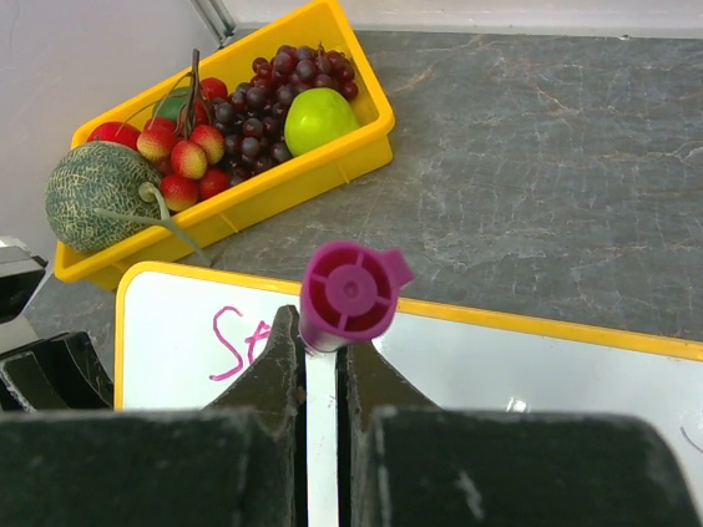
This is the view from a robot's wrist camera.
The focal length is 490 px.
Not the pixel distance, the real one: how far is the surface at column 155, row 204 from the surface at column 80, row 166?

Looks like 0.076 metres.

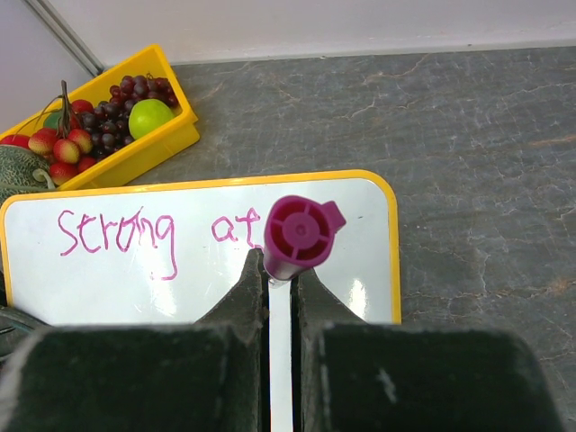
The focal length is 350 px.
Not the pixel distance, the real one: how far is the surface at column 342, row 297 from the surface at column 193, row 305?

Looks like 0.116 metres.

